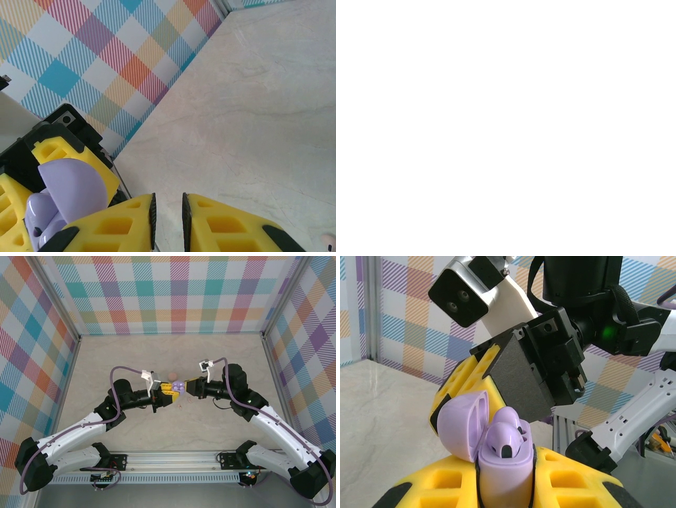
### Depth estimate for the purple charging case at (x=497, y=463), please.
6.6 cm

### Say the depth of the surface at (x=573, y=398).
15.1 cm

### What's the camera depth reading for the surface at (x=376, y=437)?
45.7 cm

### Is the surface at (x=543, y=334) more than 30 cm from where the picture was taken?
No

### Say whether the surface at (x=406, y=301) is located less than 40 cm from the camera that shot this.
No

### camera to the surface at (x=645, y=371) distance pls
63.3 cm

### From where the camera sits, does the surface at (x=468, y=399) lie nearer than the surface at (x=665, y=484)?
Yes

